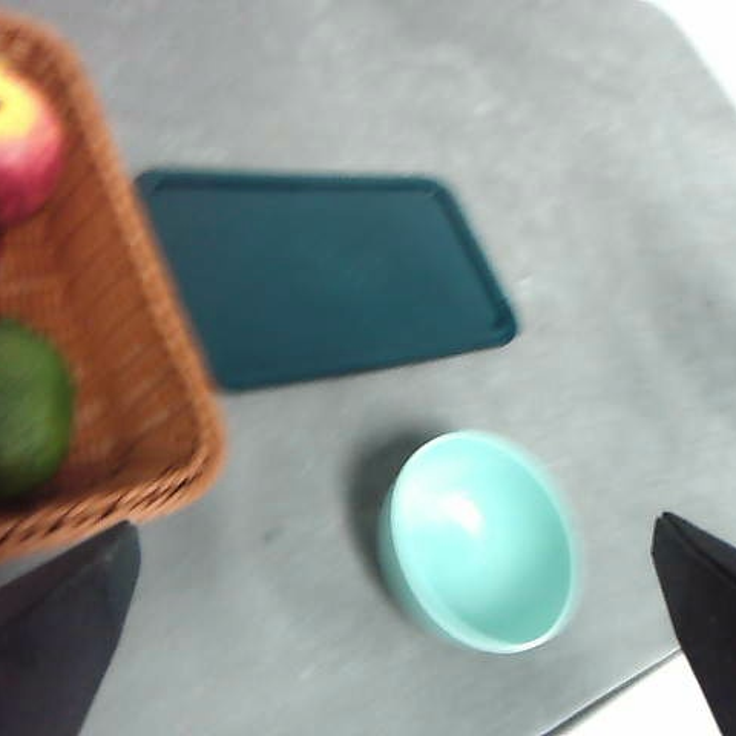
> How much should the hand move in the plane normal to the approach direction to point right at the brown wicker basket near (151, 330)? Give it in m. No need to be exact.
0.12 m to the left and 0.03 m down
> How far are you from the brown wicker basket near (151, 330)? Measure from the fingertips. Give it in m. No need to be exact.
0.25 m
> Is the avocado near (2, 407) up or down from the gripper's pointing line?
down
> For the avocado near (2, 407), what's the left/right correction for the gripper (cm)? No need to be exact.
16 cm to the left
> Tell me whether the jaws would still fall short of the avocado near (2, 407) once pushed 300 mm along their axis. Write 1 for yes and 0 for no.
0
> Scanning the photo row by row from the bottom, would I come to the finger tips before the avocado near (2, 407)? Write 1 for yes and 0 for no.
1
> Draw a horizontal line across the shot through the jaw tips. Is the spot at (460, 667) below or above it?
below
